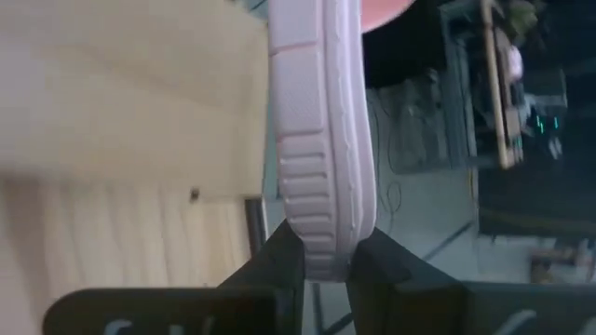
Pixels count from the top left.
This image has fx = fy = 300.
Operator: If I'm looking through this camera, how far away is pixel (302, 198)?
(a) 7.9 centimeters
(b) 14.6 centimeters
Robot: a
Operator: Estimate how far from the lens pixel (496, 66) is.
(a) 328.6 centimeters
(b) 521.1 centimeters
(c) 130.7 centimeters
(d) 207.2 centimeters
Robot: d
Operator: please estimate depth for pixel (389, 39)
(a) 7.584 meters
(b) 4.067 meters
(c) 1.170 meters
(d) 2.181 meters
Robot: d
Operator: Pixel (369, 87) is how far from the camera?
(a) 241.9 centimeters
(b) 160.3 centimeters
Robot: a
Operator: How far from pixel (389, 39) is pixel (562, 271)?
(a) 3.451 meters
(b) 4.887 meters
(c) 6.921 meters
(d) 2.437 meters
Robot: b
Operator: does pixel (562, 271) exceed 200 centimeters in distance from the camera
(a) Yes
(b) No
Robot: a
